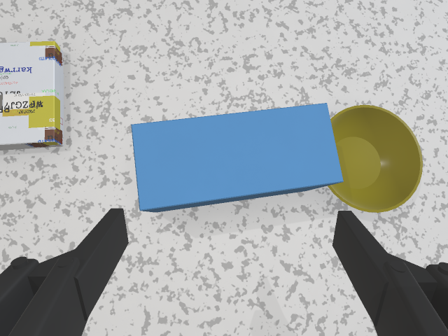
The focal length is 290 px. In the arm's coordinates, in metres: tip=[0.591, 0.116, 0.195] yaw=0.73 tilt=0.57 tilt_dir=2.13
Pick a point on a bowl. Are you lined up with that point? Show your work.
Bowl: at (375, 159)
Spot straight below the gripper: (211, 221)
Error right in the picture: about 0.199 m
Error up in the picture: about 0.075 m
Picture right, in the arm's axes = (cos(yaw), sin(yaw)) = (cos(0.73), sin(0.73)) = (0.745, 0.667)
Picture up, in the arm's axes = (-sin(yaw), cos(yaw)) = (-0.667, 0.745)
Move = error right * picture right + error up * picture up = 0.199 * (0.745, 0.667) + 0.075 * (-0.667, 0.745) = (0.098, 0.189) m
New position = tip + move = (0.591, 0.116) + (0.098, 0.189) = (0.689, 0.305) m
Length of the move = sqrt(0.098^2 + 0.189^2) = 0.213 m
Lined up (within 0.02 m)? 0.213 >= 0.02, so no
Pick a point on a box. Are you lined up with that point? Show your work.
Box: at (234, 157)
Spot straight below the gripper: (211, 221)
Error right in the picture: about 0.015 m
Error up in the picture: about 0.055 m
Picture right, in the arm's axes = (cos(yaw), sin(yaw)) = (cos(0.73), sin(0.73)) = (0.745, 0.667)
Picture up, in the arm's axes = (-sin(yaw), cos(yaw)) = (-0.667, 0.745)
Move = error right * picture right + error up * picture up = 0.015 * (0.745, 0.667) + 0.055 * (-0.667, 0.745) = (-0.026, 0.051) m
New position = tip + move = (0.591, 0.116) + (-0.026, 0.051) = (0.565, 0.167) m
Length of the move = sqrt((-0.026)^2 + 0.051^2) = 0.057 m
Lined up (within 0.02 m)? 0.057 >= 0.02, so no
